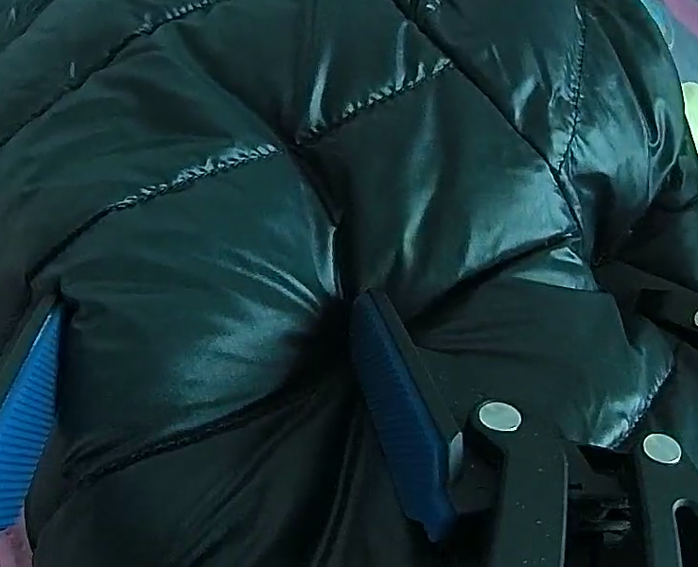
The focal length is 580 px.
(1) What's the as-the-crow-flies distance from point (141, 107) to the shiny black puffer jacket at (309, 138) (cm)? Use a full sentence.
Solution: The distance separating point (141, 107) and the shiny black puffer jacket at (309, 138) is roughly 4 centimetres.
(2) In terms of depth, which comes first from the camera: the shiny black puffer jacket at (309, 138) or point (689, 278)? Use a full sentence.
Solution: In this photo, of the shiny black puffer jacket at (309, 138) and point (689, 278), the one closer to the camera is the shiny black puffer jacket at (309, 138).
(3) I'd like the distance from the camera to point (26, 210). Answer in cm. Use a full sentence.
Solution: In camera coordinates, point (26, 210) has a depth of 12 centimetres.
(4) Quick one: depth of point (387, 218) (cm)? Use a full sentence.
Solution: Point (387, 218) sits 13 centimetres from the camera.
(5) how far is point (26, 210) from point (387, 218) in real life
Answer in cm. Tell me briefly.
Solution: Straight-line distance, point (387, 218) to point (26, 210): 8 centimetres.
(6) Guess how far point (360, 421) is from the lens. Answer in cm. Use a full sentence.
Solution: The z-distance from the camera to point (360, 421) is 12 centimetres.
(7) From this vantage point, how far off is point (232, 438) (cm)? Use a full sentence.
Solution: Looking through the camera, point (232, 438) is about 11 centimetres away.
